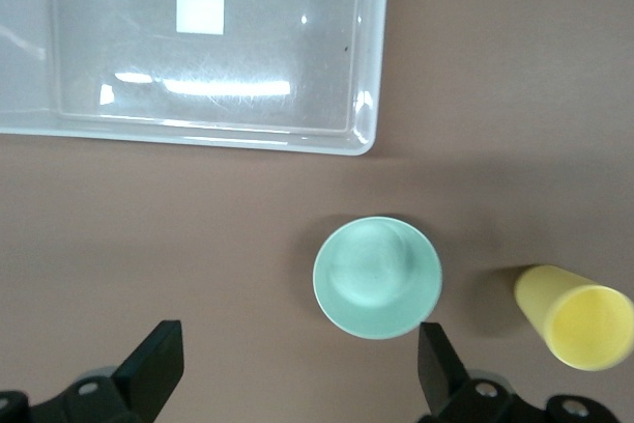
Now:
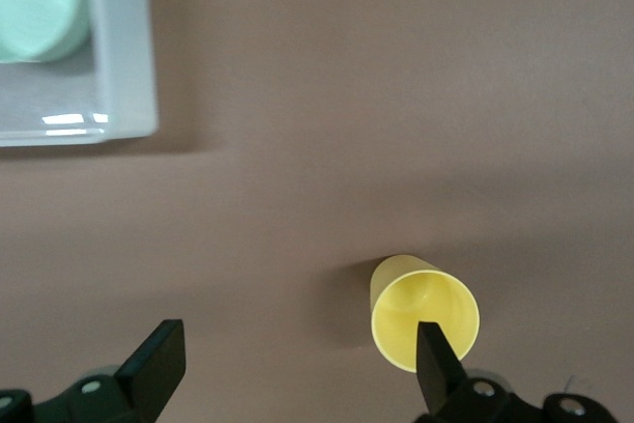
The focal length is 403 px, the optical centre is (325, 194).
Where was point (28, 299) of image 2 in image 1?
[222, 265]
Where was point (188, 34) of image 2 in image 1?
[396, 56]
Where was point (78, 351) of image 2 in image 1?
[256, 314]
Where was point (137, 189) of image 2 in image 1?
[330, 184]
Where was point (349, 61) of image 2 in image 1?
[531, 96]
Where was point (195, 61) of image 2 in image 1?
[398, 80]
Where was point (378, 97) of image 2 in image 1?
[550, 130]
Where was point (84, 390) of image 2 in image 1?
on the gripper
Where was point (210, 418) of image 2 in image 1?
[358, 382]
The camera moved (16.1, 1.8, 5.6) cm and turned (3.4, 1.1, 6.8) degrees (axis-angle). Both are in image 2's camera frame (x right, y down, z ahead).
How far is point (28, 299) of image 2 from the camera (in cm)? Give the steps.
In image 1: (222, 265)
Lens distortion: small
Corrected for the turn = (222, 265) rotated by (-3.4, -1.1, -6.8) degrees = (223, 303)
Parallax in x = 223 − 28 = 195 px
Pixels from centre = 223 − 325 = -102 px
Depth = (focal length × move right − pixels from centre × move ahead) / parallax = (403 × 16.1 − (-102) × 5.6) / 195 = (6488.3 − (-571.2)) / 195 = 7059.5 / 195 = 36.2 cm
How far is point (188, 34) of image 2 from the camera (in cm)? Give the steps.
In image 1: (396, 56)
Lens distortion: small
Corrected for the turn = (396, 56) rotated by (-3.4, -1.1, -6.8) degrees = (372, 76)
Parallax in x = 372 − 188 = 184 px
Pixels from centre = 372 − 325 = 47 px
Depth = (focal length × move right − pixels from centre × move ahead) / parallax = (403 × 16.1 − 47 × 5.6) / 184 = (6488.3 − 263.2) / 184 = 6225.1 / 184 = 33.8 cm
